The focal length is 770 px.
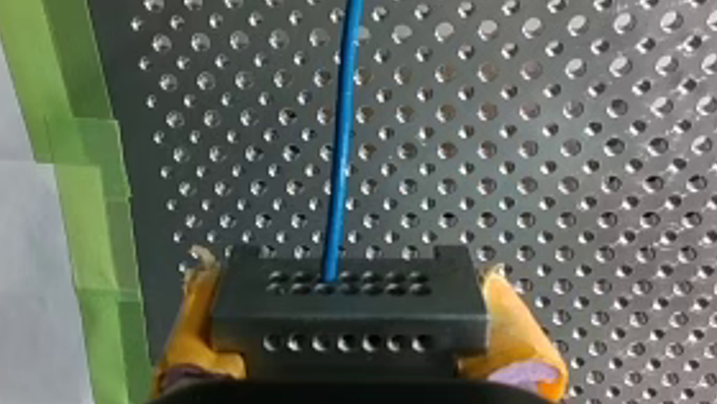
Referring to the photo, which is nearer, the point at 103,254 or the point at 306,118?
the point at 306,118

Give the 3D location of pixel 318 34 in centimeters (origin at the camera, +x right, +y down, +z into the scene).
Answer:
(-1.9, -8.2, 37.4)

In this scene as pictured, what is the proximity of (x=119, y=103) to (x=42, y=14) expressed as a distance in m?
0.056

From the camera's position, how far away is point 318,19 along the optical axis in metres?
0.366

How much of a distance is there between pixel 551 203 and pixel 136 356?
0.864 ft

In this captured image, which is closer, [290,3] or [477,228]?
[290,3]

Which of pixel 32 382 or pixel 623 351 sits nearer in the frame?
pixel 623 351

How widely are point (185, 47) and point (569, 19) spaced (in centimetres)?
18.4

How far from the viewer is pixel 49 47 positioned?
387 mm

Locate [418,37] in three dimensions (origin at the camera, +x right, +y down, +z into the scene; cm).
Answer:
(2.8, -7.8, 36.5)

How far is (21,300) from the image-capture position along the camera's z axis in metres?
0.467

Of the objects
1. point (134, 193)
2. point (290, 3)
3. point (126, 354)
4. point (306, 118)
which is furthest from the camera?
point (126, 354)

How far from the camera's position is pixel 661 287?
1.351 ft

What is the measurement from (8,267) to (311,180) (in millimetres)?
197

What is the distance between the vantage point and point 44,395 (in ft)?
1.641

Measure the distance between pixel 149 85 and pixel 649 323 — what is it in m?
0.293

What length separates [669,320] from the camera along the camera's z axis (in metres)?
0.420

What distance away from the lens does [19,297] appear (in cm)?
46.7

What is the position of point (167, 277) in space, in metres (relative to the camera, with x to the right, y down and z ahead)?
(-0.110, 0.044, 0.443)

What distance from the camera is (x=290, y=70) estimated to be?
1.244ft

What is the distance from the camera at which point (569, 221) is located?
1.322 ft

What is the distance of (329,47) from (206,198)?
0.360 feet

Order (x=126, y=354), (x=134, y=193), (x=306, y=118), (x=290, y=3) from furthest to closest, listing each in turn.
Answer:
(x=126, y=354) > (x=134, y=193) > (x=306, y=118) > (x=290, y=3)
